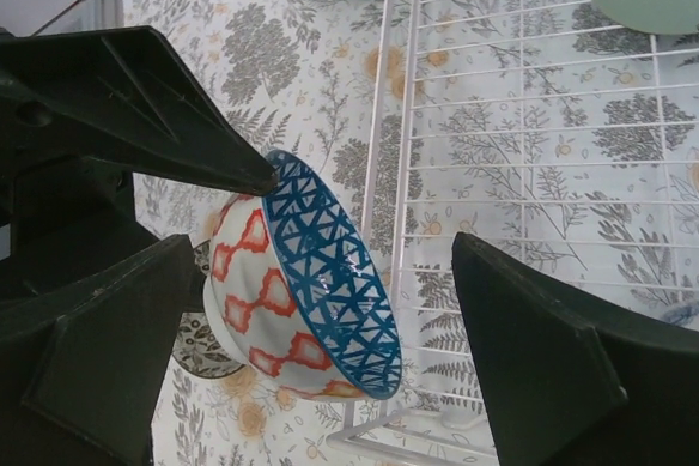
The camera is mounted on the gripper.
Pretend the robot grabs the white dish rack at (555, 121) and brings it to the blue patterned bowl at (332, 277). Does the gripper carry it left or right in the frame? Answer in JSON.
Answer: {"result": "left"}
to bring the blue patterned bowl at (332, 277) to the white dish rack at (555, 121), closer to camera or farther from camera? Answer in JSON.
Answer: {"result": "farther"}
